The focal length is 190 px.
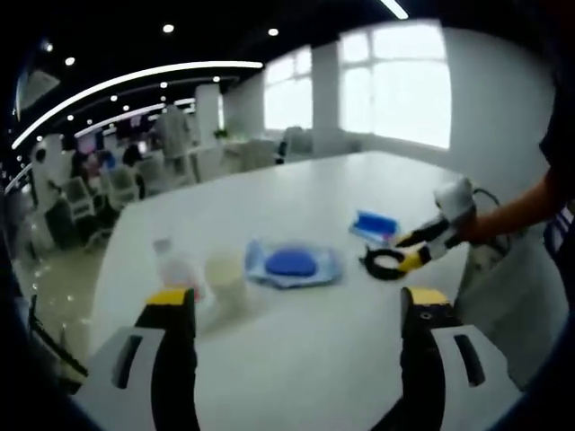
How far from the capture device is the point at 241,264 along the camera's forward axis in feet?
0.965

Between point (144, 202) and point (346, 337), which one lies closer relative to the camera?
point (346, 337)

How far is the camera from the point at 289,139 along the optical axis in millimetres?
2455

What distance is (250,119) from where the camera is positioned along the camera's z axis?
4.892 metres

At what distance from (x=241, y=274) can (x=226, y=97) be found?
706.6 centimetres

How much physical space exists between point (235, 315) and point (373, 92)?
296.1cm

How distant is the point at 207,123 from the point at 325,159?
4.840 meters

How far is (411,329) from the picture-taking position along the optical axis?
6.5cm

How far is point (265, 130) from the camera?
4.537 meters

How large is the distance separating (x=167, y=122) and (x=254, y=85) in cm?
329.5

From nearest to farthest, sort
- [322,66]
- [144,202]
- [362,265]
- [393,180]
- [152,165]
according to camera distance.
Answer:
[362,265] < [144,202] < [393,180] < [152,165] < [322,66]

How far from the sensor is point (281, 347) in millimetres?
232

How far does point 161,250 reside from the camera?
0.197m

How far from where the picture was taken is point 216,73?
406.6cm

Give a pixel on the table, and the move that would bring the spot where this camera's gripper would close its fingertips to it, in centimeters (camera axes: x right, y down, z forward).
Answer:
(305,359), offset (1.8, 16.2, 8.9)

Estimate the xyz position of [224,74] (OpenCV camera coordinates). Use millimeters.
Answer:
(-2033, -3957, 4234)

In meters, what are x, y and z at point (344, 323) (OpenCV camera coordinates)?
(0.082, 0.184, 0.267)

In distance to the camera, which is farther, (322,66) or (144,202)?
(322,66)
